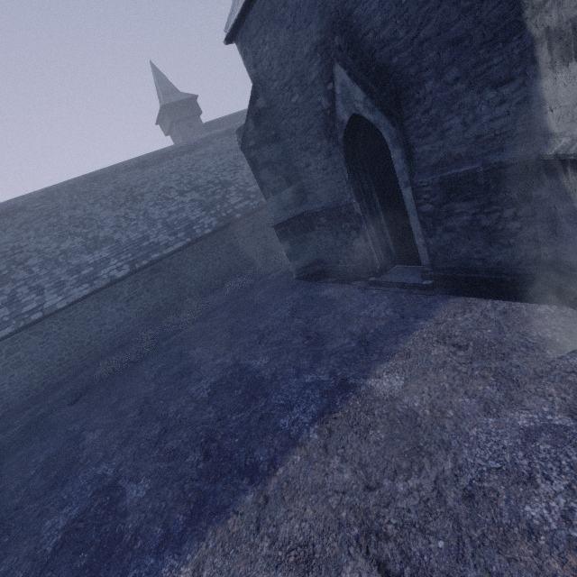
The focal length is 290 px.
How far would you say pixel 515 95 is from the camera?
168 inches

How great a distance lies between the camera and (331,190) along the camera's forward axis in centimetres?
827

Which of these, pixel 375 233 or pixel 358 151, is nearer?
pixel 358 151

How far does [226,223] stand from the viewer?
53.5 feet

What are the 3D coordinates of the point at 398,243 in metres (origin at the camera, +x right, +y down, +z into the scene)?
(2.96, -1.21, 7.80)

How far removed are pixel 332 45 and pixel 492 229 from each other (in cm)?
495

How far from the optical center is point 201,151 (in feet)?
68.0

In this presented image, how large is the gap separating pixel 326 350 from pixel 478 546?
3.97m

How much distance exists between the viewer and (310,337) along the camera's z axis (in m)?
7.13

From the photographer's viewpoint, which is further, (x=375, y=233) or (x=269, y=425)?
(x=375, y=233)

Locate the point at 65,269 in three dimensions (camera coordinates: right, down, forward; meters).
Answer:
(-10.82, -0.94, 13.98)

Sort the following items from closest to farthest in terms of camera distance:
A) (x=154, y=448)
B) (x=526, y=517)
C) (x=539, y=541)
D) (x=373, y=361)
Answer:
1. (x=539, y=541)
2. (x=526, y=517)
3. (x=373, y=361)
4. (x=154, y=448)

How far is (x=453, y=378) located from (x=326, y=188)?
6017 mm

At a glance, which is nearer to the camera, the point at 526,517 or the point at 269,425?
the point at 526,517

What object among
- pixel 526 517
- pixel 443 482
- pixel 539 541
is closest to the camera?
pixel 539 541

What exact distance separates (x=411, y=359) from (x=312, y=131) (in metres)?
6.20

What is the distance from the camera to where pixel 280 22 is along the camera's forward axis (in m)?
6.70

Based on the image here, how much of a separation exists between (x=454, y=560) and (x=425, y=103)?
21.2 feet

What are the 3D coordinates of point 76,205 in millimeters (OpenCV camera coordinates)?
(-12269, -4819, 16672)

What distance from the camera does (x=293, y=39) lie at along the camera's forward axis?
262 inches

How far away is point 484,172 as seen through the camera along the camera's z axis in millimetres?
4855

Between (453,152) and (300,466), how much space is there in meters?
5.90

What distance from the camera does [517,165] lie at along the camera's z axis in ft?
14.6
